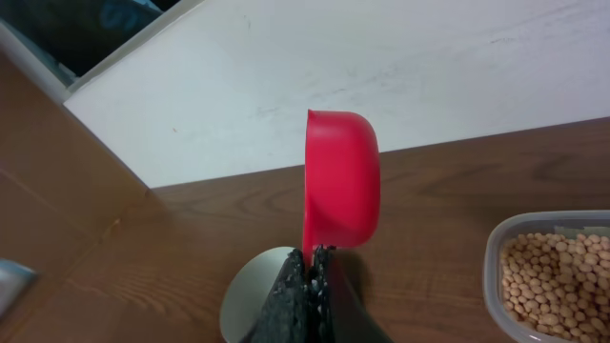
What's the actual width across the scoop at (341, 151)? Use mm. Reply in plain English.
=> roughly 25 millimetres
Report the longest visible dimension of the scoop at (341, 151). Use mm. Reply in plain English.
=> Approximately 47 millimetres.
